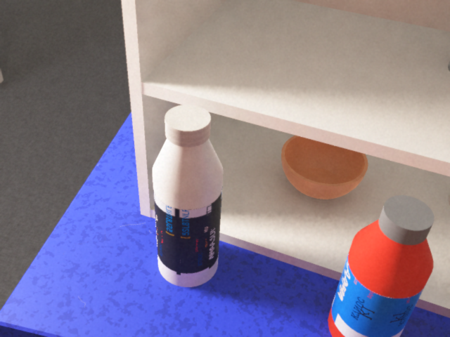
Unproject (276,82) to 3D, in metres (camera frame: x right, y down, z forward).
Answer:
(0.039, -0.065, 0.381)

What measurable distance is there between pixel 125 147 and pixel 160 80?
18.2cm

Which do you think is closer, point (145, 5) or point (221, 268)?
point (145, 5)

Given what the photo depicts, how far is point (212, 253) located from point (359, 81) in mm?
176

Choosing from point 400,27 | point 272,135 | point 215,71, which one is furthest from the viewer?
point 272,135

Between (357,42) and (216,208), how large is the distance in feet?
0.648

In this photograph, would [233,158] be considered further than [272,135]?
No

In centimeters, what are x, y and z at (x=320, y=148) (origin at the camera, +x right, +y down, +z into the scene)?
(9.6, -2.0, 50.9)

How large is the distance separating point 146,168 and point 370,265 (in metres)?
0.202

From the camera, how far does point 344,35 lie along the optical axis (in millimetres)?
447

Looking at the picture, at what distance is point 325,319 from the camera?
39.2 centimetres

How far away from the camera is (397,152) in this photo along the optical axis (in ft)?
1.072

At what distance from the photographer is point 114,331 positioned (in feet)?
1.237

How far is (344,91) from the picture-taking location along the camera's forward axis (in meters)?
0.376

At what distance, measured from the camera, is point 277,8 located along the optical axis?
48.6 centimetres

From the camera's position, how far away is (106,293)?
0.401m

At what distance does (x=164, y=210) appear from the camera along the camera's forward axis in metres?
0.359
